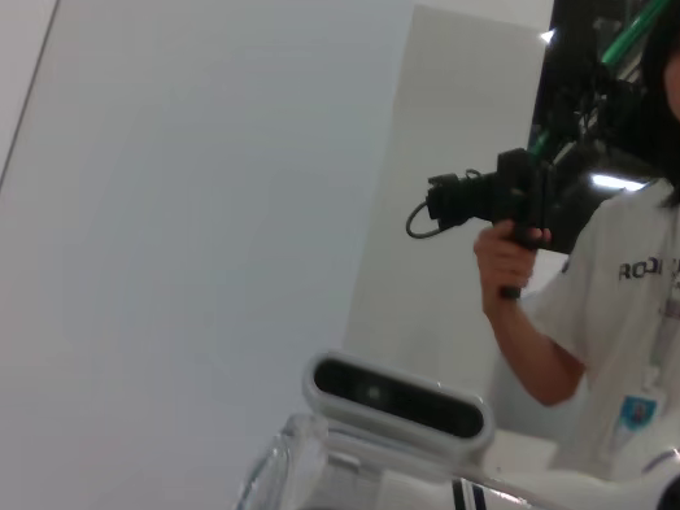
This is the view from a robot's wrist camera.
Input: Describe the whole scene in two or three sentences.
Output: A person in a light short-sleeved shirt stands at the right, gripping a black handheld device with a looped cable. At the bottom is a white piece of equipment with a dark, rounded bar on top, and large pale panels fill the left and middle of the view.
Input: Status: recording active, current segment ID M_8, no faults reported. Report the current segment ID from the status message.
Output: M_8
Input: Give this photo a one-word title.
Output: Workshop
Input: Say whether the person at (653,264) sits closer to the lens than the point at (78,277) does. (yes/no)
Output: no
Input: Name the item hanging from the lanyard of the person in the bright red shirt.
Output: The shirt is white or light grey, not red; a badge hangs there.
